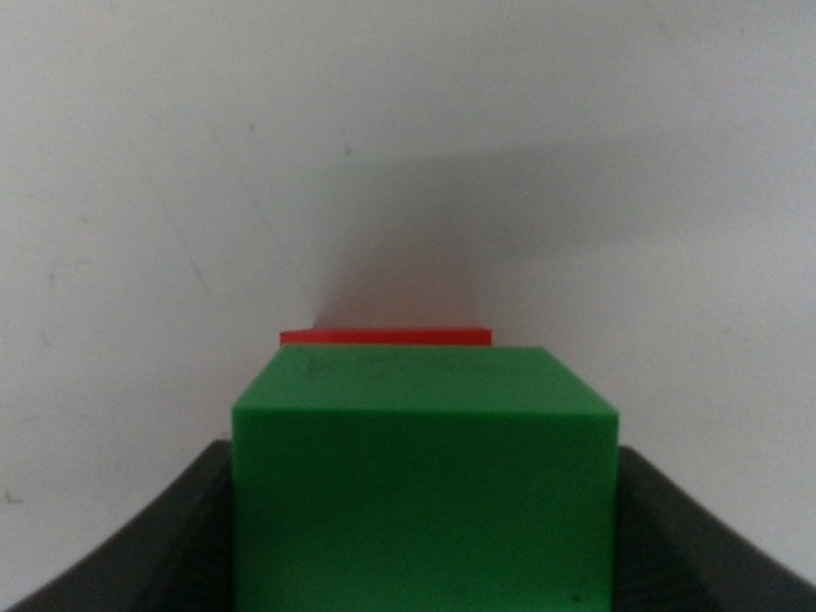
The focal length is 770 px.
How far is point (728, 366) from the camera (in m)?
0.22
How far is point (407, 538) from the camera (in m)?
0.11
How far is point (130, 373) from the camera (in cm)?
22.7
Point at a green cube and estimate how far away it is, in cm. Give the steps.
Position in the image: (427, 456)
Endpoints: (233, 478), (614, 478)
Size in pixels = 614 - 233 = 381 px
Real size ~ 5.2 cm
Depth = focal length * real size / size in pixels = 770 * 5.2 / 381 = 10.5 cm
